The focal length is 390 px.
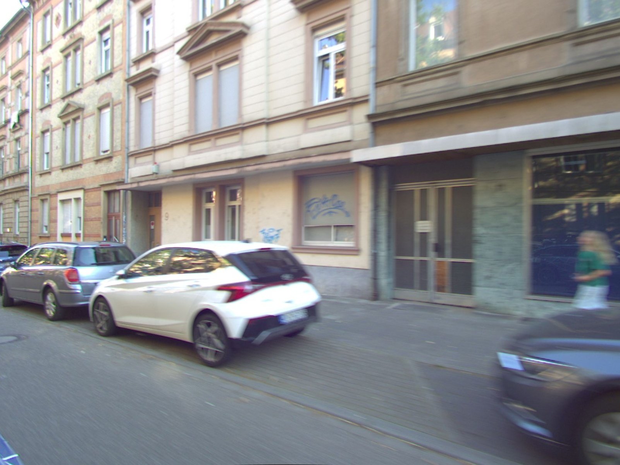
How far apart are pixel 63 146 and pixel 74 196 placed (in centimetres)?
311

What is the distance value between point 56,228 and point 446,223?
19617 millimetres

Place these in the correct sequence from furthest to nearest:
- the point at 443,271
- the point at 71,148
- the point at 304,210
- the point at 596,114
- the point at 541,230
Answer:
the point at 71,148
the point at 304,210
the point at 443,271
the point at 541,230
the point at 596,114

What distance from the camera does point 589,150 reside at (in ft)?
22.3

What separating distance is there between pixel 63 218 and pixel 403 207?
18.2m

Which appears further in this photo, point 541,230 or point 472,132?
point 541,230

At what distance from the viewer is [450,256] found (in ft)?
27.4

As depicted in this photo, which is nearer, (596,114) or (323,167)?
(596,114)

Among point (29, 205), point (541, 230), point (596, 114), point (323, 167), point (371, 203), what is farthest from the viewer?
point (29, 205)

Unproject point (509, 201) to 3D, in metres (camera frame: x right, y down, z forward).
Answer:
(3.69, -0.56, 7.42)

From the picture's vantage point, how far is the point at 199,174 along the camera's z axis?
38.5ft

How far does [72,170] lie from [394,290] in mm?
17413

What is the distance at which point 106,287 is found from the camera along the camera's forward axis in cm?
670

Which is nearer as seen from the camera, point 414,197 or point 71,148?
point 414,197

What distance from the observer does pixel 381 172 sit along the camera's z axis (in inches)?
351

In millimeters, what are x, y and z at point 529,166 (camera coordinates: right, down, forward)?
(3962, -1172, 7271)

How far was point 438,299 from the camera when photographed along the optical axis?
8509mm

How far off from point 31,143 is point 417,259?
2360cm

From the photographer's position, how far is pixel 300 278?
5.19 m

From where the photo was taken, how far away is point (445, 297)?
8.36 metres

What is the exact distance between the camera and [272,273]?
4713 millimetres

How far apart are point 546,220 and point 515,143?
5.30 feet

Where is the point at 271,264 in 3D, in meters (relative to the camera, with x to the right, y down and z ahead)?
(-0.48, 0.39, 4.84)
